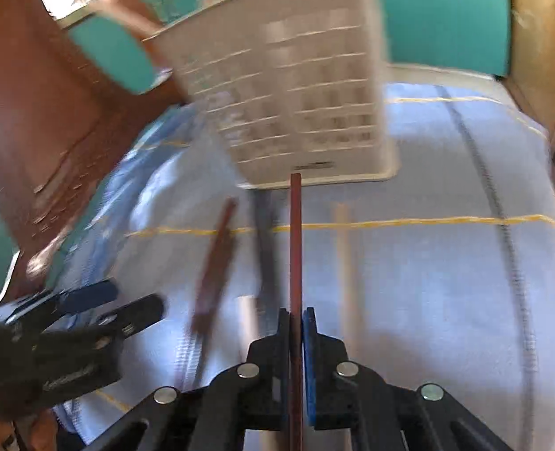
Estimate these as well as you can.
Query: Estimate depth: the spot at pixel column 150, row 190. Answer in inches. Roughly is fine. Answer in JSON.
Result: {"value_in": 12}
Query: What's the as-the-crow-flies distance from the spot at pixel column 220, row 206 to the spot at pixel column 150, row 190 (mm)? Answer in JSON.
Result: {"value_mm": 120}
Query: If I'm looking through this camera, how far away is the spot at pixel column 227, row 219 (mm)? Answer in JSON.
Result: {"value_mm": 226}
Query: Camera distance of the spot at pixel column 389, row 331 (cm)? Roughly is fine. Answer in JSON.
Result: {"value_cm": 13}
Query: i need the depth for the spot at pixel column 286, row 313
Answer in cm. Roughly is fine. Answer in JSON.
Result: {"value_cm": 12}
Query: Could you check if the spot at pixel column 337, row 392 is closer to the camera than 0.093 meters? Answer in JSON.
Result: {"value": true}
